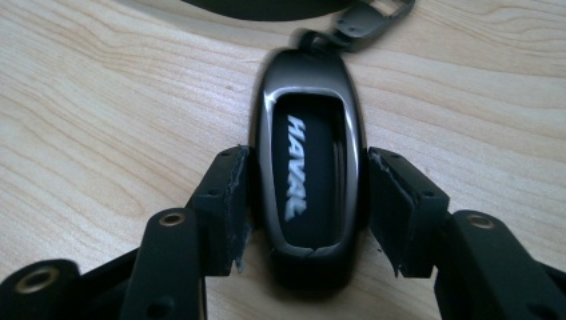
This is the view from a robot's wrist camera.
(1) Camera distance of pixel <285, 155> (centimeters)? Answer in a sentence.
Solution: Seen from the camera, pixel <285, 155> lies at a depth of 9.0 centimeters.
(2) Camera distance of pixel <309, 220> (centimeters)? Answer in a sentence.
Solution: Seen from the camera, pixel <309, 220> lies at a depth of 8.4 centimeters.
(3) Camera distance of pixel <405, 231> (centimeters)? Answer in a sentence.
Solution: Seen from the camera, pixel <405, 231> lies at a depth of 7.1 centimeters.
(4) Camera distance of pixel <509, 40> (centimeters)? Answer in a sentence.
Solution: Seen from the camera, pixel <509, 40> lies at a depth of 13.3 centimeters.
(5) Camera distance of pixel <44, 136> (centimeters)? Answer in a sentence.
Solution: Seen from the camera, pixel <44, 136> lies at a depth of 11.7 centimeters.
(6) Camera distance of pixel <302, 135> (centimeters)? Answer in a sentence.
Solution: Seen from the camera, pixel <302, 135> lies at a depth of 9.2 centimeters.
